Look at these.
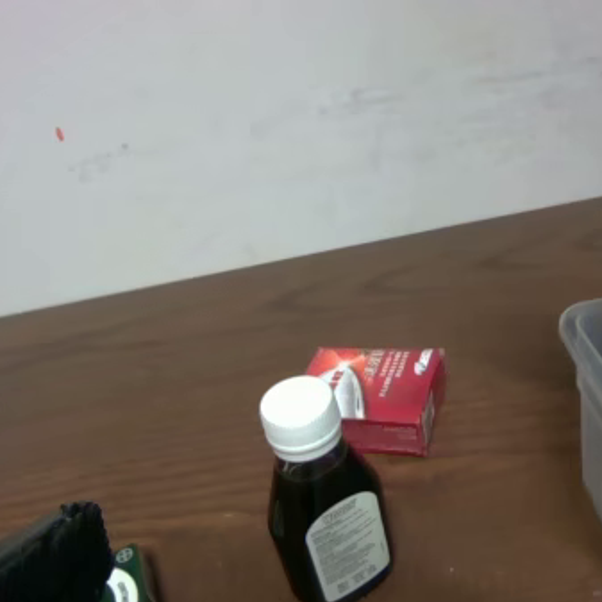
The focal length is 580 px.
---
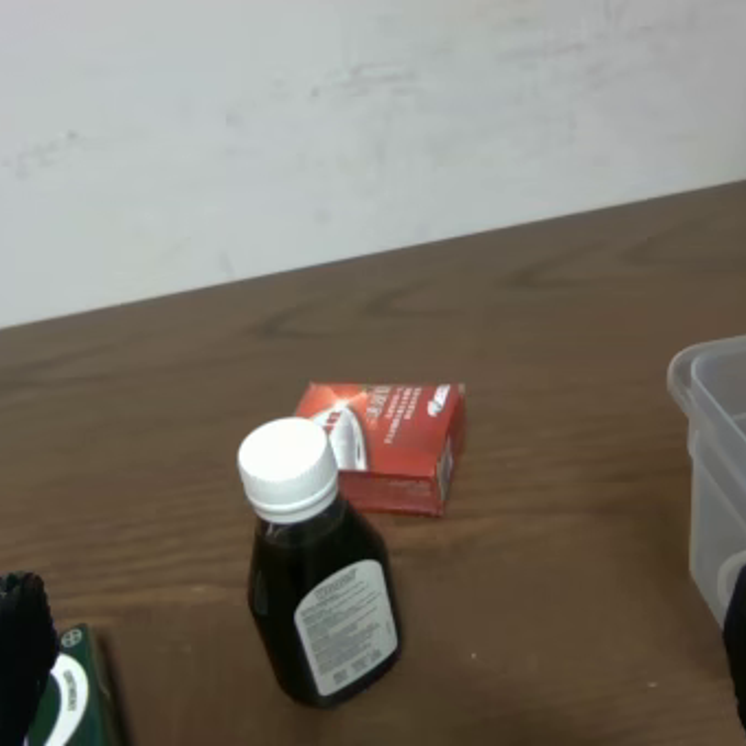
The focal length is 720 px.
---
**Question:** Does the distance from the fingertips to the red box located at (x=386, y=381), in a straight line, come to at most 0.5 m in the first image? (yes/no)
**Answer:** yes

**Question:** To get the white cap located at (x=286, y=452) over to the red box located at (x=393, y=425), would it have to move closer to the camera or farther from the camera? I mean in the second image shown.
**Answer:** farther

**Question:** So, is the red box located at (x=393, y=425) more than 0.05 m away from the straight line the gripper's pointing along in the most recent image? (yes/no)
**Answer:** yes

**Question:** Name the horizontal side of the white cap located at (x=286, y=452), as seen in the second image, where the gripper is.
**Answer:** right

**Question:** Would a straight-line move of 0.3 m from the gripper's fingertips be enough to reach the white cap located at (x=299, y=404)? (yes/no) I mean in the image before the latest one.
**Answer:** yes

